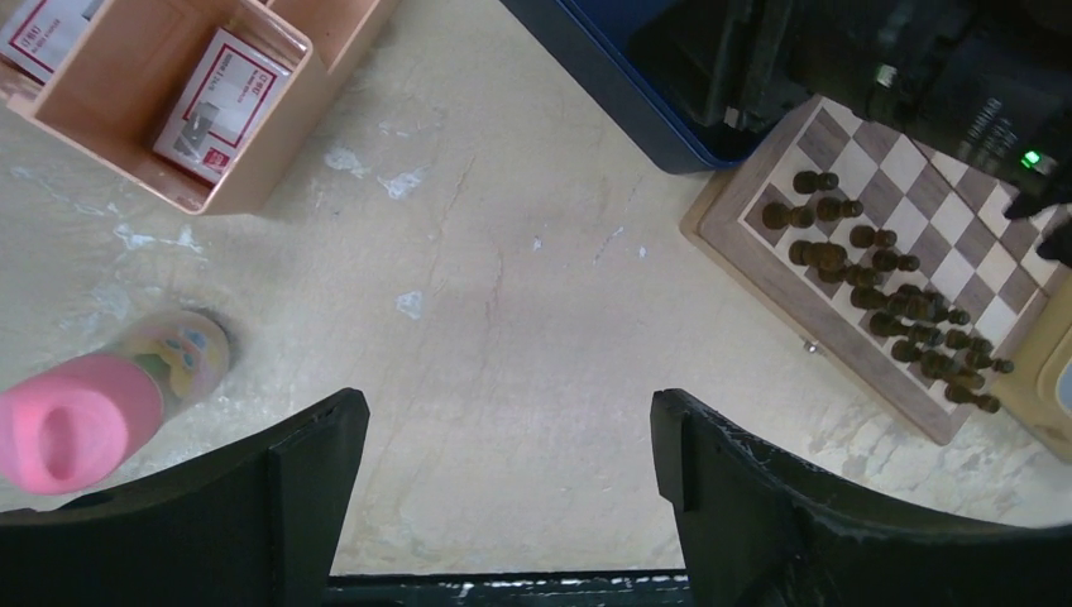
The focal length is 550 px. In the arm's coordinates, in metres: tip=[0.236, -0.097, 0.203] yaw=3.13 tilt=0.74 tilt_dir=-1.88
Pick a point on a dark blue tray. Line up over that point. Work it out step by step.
Dark blue tray: at (582, 28)
Going straight down, the gripper lands at: (448, 310)
Gap right in the picture ≈ 0.063 m
Gap up in the picture ≈ 0.149 m
Picture right, in the arm's axes = (cos(yaw), sin(yaw)) = (cos(3.13), sin(3.13)) = (-1.000, 0.012)
Picture up, in the arm's axes = (-sin(yaw), cos(yaw)) = (-0.012, -1.000)
Move = gap right × picture right + gap up × picture up = 0.063 × (-1.000, 0.012) + 0.149 × (-0.012, -1.000) = (-0.065, -0.148) m
Target = tip + move = (0.236, -0.097) + (-0.065, -0.148) = (0.171, -0.245) m
Length of the move = √((-0.065)² + (-0.148)²) = 0.162 m
Already lined up (within 0.02 m)? 0.162 ≥ 0.02, so no
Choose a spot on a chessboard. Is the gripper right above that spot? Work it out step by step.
Chessboard: at (928, 199)
Going straight down, the gripper lands at: (448, 310)
Gap right in the picture ≈ 0.332 m
Gap up in the picture ≈ 0.073 m
Picture right, in the arm's axes = (cos(yaw), sin(yaw)) = (cos(3.13), sin(3.13)) = (-1.000, 0.012)
Picture up, in the arm's axes = (-sin(yaw), cos(yaw)) = (-0.012, -1.000)
Move = gap right × picture right + gap up × picture up = 0.332 × (-1.000, 0.012) + 0.073 × (-0.012, -1.000) = (-0.333, -0.069) m
Target = tip + move = (0.236, -0.097) + (-0.333, -0.069) = (-0.097, -0.166) m
Length of the move = √((-0.333)² + (-0.069)²) = 0.340 m
Lined up (within 0.02 m)? 0.340 ≥ 0.02, so no
